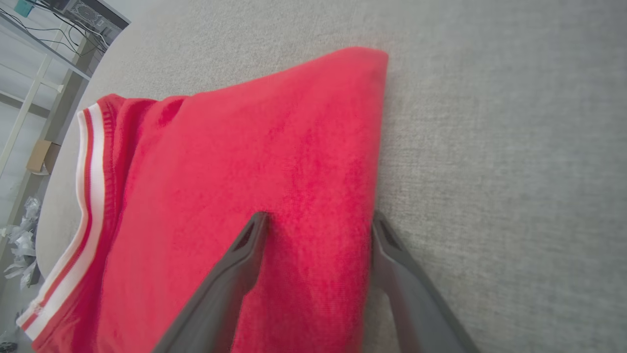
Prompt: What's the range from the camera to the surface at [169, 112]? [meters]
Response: 0.156 meters.

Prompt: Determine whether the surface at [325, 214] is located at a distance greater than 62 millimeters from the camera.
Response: Yes.

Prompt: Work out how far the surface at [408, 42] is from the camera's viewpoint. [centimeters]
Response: 10.4 centimeters.

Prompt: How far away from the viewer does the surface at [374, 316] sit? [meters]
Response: 0.088 meters.

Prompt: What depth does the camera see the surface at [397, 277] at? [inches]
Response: 2.8 inches.

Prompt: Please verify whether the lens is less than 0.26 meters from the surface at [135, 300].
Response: Yes.

